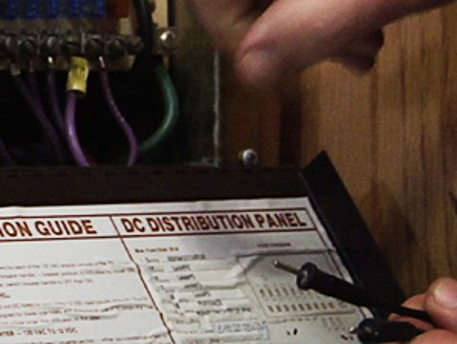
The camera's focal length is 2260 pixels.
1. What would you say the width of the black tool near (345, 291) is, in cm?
Roughly 0.8 centimeters
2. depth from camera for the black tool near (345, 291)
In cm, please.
Roughly 97.2 centimeters
